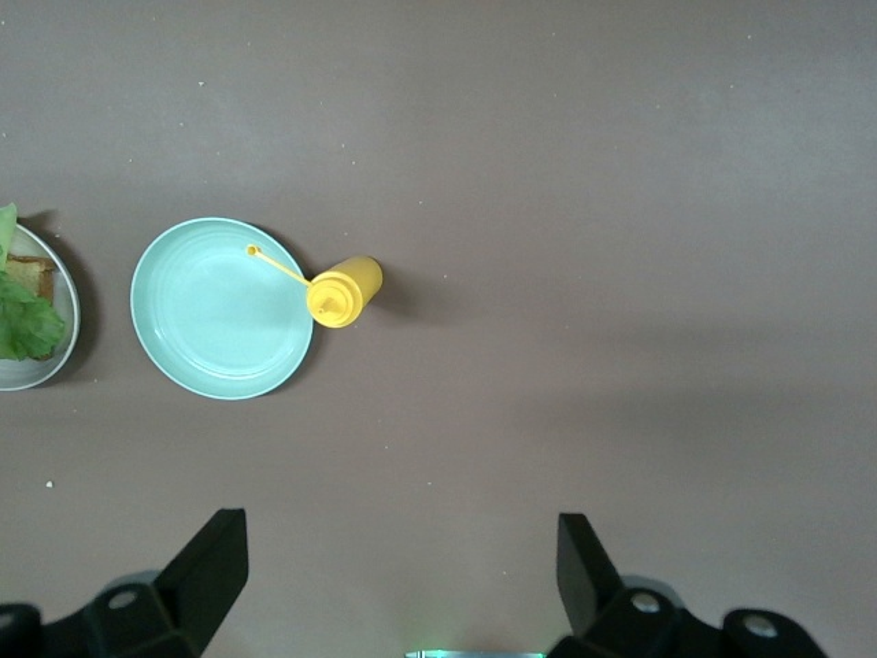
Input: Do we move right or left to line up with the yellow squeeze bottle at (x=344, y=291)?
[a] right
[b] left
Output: [b] left
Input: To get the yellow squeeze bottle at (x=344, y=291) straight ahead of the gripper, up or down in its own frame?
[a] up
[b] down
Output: [a] up
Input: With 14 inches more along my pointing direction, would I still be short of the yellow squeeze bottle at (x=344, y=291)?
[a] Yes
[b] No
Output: [b] No
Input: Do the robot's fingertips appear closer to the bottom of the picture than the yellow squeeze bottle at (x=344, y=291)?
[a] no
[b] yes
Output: [b] yes
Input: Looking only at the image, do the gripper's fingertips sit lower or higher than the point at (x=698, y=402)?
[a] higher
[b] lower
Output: [b] lower
